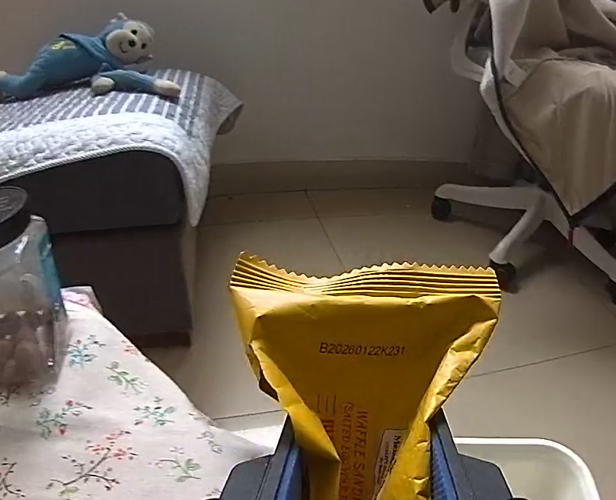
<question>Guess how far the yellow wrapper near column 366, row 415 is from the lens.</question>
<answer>roughly 4.2 in</answer>
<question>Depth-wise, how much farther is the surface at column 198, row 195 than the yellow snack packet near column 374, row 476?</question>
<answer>roughly 21.9 in</answer>
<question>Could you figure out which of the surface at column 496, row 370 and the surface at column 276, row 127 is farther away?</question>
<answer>the surface at column 276, row 127</answer>
